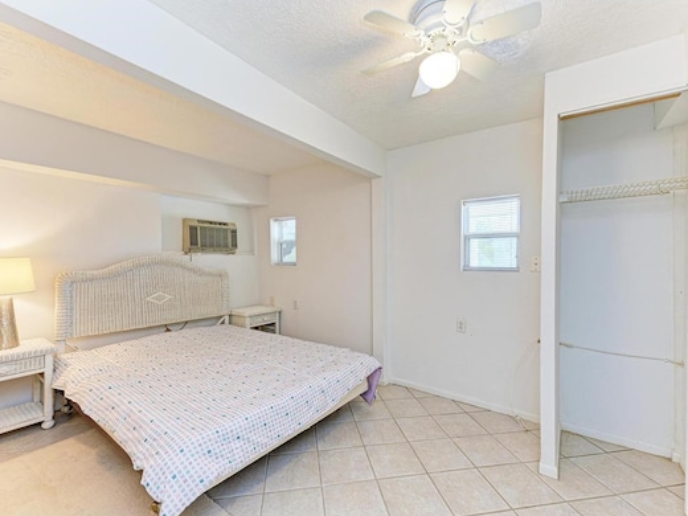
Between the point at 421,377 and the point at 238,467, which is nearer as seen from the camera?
the point at 238,467

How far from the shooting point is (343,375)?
8.34 feet

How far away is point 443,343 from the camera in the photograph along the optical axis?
127 inches

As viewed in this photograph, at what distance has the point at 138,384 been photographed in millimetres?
2231

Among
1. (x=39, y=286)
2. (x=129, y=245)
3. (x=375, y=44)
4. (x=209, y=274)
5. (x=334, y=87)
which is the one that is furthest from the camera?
(x=209, y=274)

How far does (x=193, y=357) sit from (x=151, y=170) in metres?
1.88

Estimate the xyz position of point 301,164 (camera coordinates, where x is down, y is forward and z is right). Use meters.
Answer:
(-1.14, 4.07, -0.52)

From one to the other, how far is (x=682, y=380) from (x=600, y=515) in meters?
1.16

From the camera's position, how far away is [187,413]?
6.12ft

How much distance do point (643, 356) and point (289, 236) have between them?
12.4 feet

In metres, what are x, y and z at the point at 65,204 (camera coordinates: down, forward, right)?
(-0.48, 2.98, -2.48)

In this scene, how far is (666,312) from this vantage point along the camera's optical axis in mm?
2263

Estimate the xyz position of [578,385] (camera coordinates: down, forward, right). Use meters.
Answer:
(1.00, 2.58, 1.84)

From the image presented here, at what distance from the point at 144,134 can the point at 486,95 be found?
9.29ft

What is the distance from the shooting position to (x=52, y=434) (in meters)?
2.50

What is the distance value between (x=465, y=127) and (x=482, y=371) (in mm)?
2174

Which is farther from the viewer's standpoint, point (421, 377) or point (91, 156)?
point (421, 377)

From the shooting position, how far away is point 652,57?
1746 millimetres

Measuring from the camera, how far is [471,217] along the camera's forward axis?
308cm

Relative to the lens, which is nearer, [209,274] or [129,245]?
[129,245]

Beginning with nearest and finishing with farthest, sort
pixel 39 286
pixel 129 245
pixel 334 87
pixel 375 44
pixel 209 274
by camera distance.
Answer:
pixel 375 44
pixel 334 87
pixel 39 286
pixel 129 245
pixel 209 274

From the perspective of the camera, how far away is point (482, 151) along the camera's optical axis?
2950 millimetres

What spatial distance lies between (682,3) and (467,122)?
1.39m
